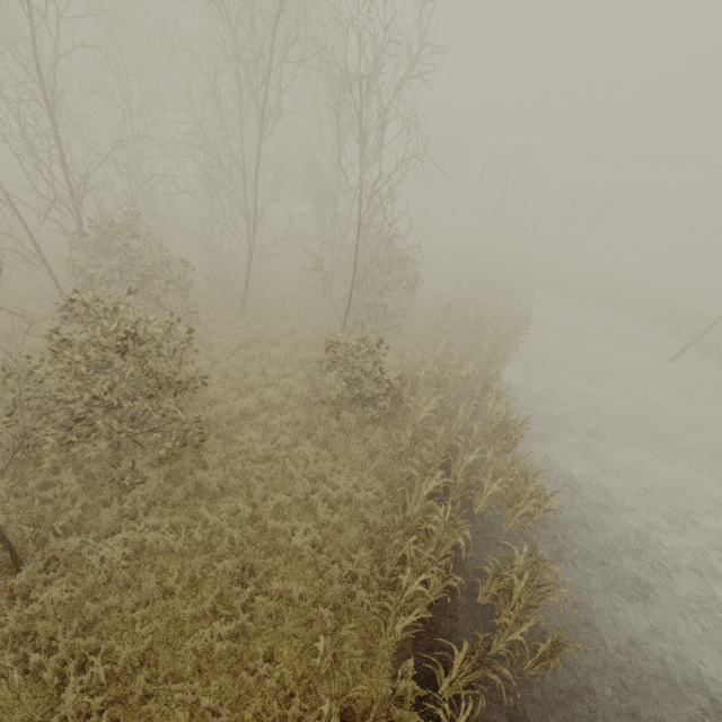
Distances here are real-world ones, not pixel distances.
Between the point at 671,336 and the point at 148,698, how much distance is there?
112ft

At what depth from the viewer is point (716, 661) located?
7.32m

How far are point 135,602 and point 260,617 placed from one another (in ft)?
6.77

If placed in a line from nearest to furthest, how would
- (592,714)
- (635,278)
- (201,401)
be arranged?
(592,714), (201,401), (635,278)

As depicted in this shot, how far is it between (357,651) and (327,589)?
1016mm

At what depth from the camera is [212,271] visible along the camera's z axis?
517 inches

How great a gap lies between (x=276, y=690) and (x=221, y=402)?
6815 millimetres

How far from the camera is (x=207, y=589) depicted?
6406mm

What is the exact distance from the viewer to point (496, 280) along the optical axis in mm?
23859

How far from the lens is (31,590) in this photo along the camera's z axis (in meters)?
5.77

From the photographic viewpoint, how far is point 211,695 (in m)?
5.25

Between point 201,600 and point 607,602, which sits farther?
point 607,602

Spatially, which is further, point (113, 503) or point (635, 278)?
point (635, 278)

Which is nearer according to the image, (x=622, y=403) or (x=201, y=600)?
(x=201, y=600)

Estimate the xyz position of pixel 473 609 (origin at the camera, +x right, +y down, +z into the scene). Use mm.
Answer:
(2207, 4891, 7098)

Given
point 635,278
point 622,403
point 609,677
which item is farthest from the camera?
point 635,278

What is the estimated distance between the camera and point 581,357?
20234 mm

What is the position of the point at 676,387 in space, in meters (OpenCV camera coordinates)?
(16.92, 1.42, 19.38)

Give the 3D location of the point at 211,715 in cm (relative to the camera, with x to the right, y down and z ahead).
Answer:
(-199, 472, 480)

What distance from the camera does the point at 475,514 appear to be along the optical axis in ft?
29.8

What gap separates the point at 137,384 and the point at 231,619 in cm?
589

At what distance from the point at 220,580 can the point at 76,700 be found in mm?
2219

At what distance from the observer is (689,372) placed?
21.7 meters
